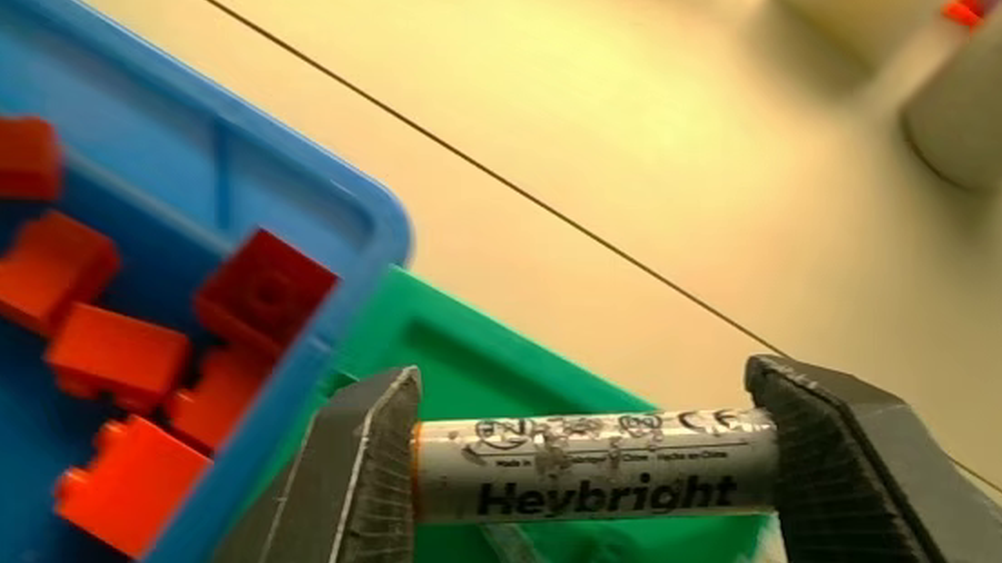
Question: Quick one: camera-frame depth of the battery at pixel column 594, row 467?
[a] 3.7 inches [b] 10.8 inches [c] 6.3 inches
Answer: a

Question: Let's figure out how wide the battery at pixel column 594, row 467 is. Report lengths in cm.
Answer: 1.4 centimeters

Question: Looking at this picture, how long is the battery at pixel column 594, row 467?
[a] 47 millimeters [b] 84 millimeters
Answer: a

